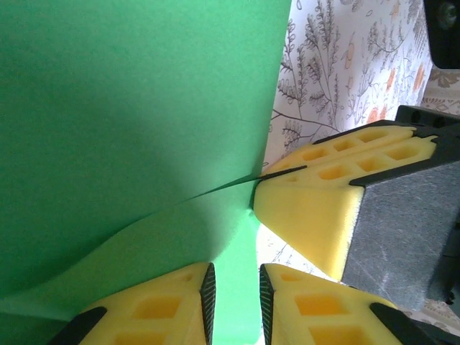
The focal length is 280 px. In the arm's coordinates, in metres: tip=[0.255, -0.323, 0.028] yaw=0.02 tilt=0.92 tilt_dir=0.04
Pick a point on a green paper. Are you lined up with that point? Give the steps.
Green paper: pixel (213, 226)
Spot straight below the gripper: (211, 260)
Offset right in the picture ~ 0.001 m
Offset up in the picture ~ 0.014 m
Picture right, in the arm's axes = (cos(yaw), sin(yaw)) = (cos(0.02), sin(0.02)) = (1.000, 0.020)
Picture up, in the arm's axes = (-sin(yaw), cos(yaw)) = (-0.020, 1.000)
Move = offset right * picture right + offset up * picture up = 0.001 * (1.000, 0.020) + 0.014 * (-0.020, 1.000) = (0.001, 0.014) m
Goal = tip + move = (0.255, -0.323) + (0.001, 0.014) = (0.256, -0.309) m
Length of the move = sqrt(0.001**2 + 0.014**2) = 0.014 m
Lined up (within 0.02 m)? 0.014 < 0.02, so yes
